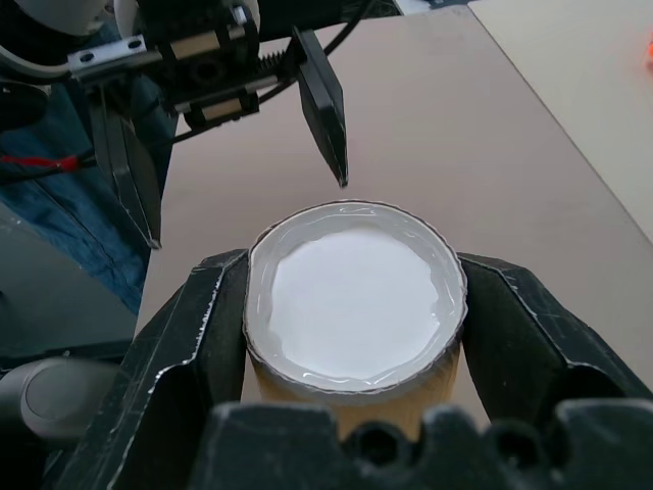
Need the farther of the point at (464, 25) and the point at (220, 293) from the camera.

The point at (464, 25)

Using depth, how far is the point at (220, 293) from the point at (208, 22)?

122 millimeters

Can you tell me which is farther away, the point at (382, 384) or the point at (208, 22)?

The point at (208, 22)

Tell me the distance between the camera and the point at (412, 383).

79 millimeters

